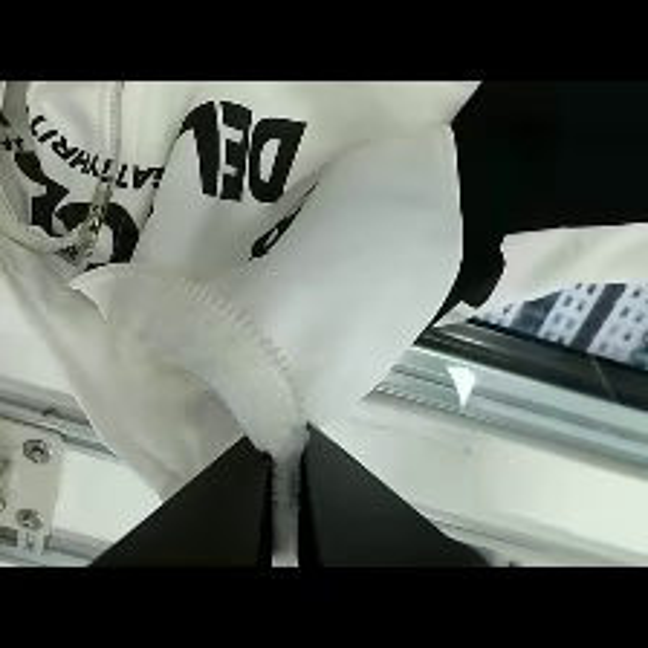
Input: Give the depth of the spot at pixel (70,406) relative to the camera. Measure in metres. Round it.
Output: 0.47 m.
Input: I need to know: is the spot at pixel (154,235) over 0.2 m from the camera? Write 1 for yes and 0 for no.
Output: 1
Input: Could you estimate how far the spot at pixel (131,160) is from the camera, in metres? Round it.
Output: 0.34 m.
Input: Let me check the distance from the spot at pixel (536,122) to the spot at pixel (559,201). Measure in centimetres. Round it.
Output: 4 cm.
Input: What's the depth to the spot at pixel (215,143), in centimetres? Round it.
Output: 33 cm.
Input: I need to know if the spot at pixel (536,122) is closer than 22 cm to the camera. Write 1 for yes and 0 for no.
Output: 0
